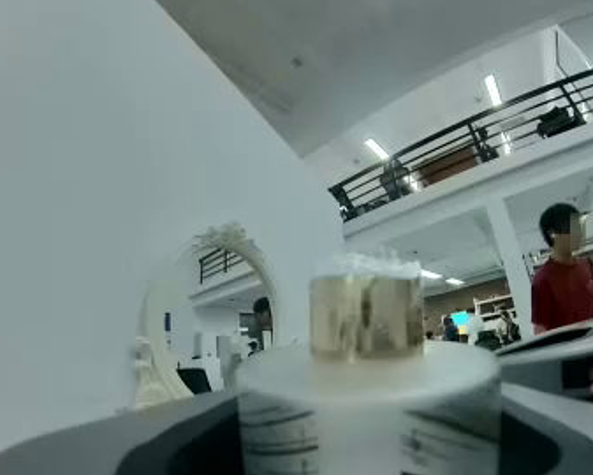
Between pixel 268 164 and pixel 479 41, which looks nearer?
pixel 268 164

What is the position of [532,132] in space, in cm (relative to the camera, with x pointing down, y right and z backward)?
(-142.4, 290.0, -242.3)

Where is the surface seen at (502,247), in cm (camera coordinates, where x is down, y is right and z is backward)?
(8.2, 213.7, -224.5)

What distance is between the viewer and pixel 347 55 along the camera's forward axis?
3.951 m

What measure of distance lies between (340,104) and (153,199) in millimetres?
4725

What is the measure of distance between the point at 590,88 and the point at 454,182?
239.0cm

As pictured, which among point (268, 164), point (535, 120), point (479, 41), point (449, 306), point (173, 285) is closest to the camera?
point (173, 285)

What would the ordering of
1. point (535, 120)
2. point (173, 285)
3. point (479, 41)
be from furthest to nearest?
point (479, 41) > point (535, 120) > point (173, 285)

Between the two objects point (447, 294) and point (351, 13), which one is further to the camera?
point (447, 294)

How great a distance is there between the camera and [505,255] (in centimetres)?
219.8

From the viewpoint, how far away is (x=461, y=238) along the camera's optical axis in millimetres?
3578

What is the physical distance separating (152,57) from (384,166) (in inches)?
136.47

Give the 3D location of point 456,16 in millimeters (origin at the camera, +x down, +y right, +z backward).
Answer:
(-3499, 2222, -2939)

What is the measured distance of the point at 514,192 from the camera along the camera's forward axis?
7.564 feet

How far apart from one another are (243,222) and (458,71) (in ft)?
15.500

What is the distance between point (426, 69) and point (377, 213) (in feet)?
9.230

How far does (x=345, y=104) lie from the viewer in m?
4.748

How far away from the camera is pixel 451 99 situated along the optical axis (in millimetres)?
4075

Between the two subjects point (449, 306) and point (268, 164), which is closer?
point (268, 164)

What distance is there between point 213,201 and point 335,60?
422.9 cm

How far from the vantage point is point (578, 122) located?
6.480 feet

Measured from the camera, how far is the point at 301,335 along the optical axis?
1127 millimetres

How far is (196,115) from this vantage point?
115.9cm
